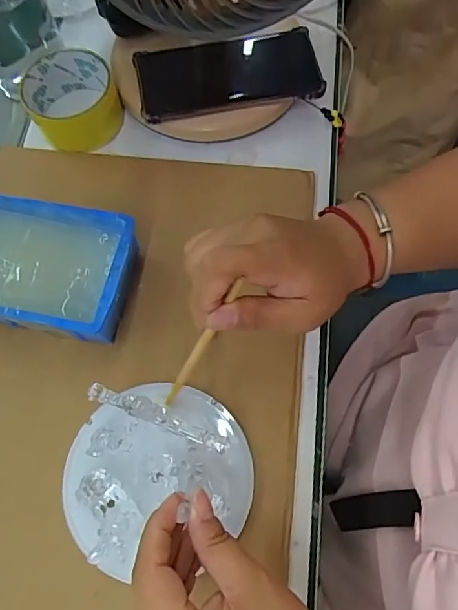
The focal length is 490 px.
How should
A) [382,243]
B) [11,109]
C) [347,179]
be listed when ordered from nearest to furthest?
[382,243] < [11,109] < [347,179]

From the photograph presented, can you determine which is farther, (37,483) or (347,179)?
(347,179)

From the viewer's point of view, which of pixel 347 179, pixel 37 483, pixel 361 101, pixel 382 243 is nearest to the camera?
pixel 382 243

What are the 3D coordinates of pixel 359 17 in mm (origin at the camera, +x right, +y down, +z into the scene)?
(218, -480, 815)

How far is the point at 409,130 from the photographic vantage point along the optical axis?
0.933 meters

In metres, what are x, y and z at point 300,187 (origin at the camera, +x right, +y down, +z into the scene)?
(0.064, -0.105, 0.434)

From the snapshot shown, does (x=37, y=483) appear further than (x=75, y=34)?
No

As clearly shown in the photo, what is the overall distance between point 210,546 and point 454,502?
122mm

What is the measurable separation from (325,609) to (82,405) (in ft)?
0.899

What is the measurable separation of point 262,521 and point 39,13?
0.451 m

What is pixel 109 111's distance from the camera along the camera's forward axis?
17.63 inches

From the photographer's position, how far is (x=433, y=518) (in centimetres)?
25.4

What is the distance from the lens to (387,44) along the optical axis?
849mm

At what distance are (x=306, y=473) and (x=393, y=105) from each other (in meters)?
0.786

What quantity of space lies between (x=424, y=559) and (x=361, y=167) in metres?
0.872

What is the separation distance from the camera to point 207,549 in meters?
0.246

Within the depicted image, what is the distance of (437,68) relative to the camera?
872 mm

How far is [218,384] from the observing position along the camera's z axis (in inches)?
14.33

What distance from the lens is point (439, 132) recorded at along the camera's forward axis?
936 mm

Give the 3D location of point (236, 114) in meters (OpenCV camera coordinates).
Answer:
(0.007, -0.174, 0.445)

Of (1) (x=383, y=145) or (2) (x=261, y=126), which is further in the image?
(1) (x=383, y=145)

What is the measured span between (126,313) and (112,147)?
167mm

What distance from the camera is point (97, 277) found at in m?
0.376
